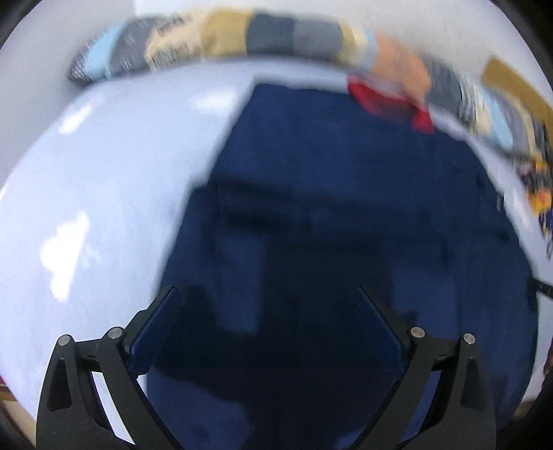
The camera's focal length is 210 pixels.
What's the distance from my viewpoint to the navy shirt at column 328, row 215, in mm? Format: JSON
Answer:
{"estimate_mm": 173}
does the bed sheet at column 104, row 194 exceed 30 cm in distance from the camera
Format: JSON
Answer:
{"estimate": false}
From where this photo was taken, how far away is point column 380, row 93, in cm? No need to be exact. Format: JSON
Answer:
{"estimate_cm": 31}
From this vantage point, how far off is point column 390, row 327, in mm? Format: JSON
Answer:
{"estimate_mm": 67}
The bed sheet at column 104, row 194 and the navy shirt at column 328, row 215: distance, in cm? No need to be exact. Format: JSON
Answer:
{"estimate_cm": 24}
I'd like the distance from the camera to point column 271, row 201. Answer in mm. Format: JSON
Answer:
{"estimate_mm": 173}
